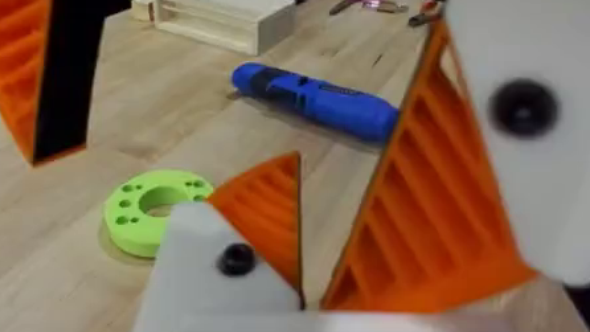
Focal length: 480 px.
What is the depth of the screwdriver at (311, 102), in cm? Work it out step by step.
Real size ≈ 4.5 cm
Edges: (306, 118), (320, 80)
Size in pixels = √((320 − 306)² + (118 − 80)²) = 40 px
Depth = focal length × real size ÷ size in pixels = 480 × 4.5 ÷ 40 = 54.0 cm
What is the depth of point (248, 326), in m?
0.100
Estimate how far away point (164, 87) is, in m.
0.586
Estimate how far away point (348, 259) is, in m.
0.137
